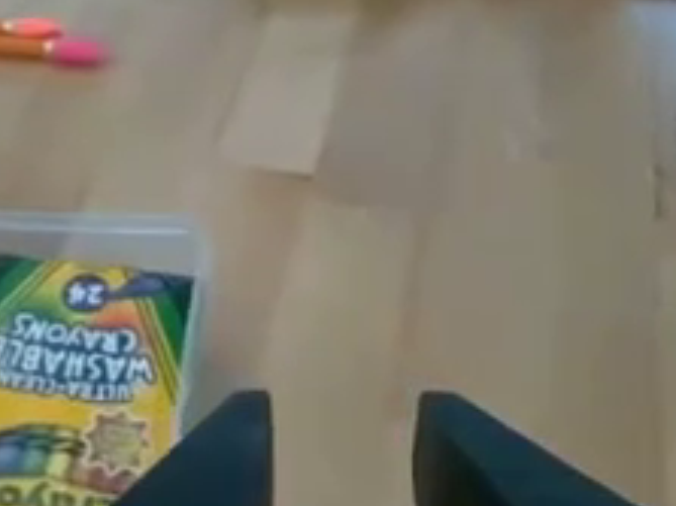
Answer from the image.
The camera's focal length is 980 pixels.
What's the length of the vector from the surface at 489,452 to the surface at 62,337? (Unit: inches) 9.5 inches.
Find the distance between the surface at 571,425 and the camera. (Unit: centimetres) 34.3 centimetres.
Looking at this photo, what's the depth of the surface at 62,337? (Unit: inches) 12.2 inches.
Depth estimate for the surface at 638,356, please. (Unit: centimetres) 36.3 centimetres.
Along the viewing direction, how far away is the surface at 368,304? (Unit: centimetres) 37.6 centimetres.
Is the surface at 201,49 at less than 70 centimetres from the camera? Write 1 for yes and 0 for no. 1
